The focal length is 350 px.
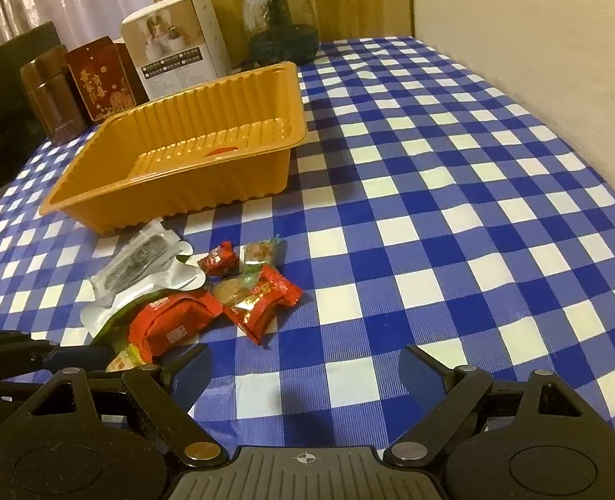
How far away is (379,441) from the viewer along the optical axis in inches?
6.40

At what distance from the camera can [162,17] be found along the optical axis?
433 mm

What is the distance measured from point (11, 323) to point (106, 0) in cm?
148.3

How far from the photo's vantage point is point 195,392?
106 mm

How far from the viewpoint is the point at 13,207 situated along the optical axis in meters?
0.43

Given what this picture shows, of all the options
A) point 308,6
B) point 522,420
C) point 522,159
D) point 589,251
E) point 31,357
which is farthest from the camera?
point 308,6

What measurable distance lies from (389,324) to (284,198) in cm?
15.4

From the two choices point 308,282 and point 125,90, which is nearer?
point 308,282

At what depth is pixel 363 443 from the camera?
0.16 m

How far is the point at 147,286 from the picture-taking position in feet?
0.78

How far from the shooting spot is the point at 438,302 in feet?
0.71

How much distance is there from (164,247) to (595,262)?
346 mm

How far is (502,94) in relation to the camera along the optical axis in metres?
0.40

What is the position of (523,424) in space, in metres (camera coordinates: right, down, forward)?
(0.046, 0.036, 0.057)

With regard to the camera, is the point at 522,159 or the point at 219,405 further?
the point at 522,159

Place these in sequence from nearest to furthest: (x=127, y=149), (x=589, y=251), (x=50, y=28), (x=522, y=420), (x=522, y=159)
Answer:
(x=522, y=420) < (x=589, y=251) < (x=522, y=159) < (x=127, y=149) < (x=50, y=28)

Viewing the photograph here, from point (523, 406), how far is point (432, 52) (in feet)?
2.13

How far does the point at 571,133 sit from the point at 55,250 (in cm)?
60.7

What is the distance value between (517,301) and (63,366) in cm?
30.2

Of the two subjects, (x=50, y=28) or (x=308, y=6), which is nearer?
(x=308, y=6)

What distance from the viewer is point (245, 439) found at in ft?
0.57

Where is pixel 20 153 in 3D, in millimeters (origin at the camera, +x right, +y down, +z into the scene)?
(-805, -284, 722)

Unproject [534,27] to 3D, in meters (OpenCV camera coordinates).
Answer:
(0.274, -0.274, 0.297)
